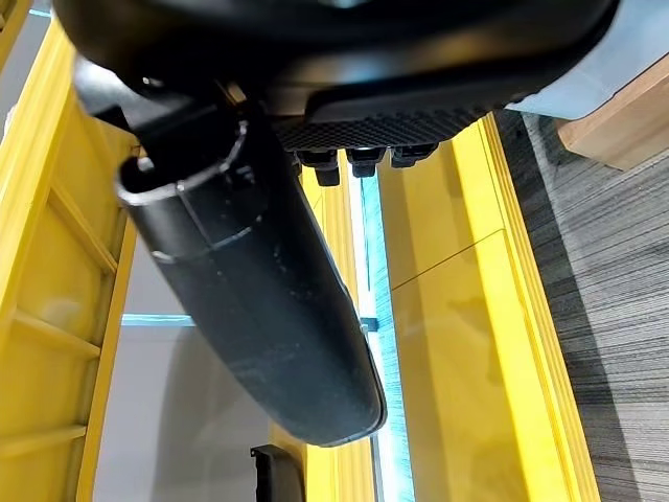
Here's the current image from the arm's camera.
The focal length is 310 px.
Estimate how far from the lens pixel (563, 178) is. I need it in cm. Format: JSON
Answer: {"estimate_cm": 77.0}
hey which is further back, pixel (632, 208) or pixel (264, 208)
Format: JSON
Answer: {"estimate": "pixel (632, 208)"}
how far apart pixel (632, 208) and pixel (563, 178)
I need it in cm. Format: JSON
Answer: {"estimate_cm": 17.3}
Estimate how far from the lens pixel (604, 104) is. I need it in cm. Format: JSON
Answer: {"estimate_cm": 49.7}
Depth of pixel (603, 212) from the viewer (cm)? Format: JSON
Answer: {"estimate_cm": 68.1}
